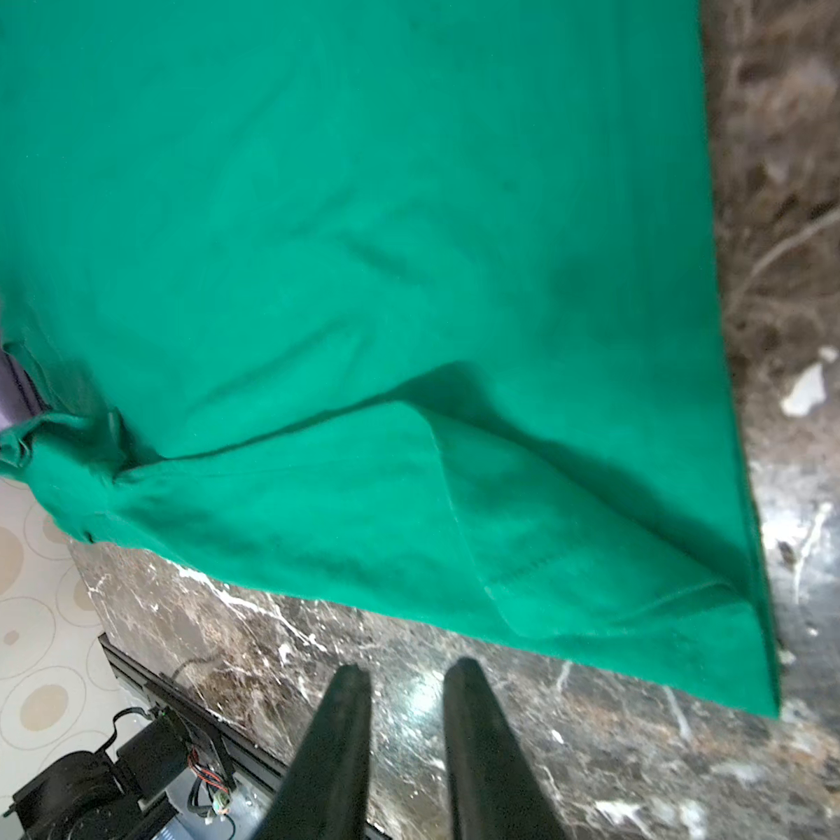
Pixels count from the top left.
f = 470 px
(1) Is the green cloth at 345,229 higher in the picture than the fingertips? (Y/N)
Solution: Y.
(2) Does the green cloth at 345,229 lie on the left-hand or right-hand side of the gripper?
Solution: Left.
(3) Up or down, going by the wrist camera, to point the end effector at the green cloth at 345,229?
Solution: Up.
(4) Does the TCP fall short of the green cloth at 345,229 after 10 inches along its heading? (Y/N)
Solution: N.
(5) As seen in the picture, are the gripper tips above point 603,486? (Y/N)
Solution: N.
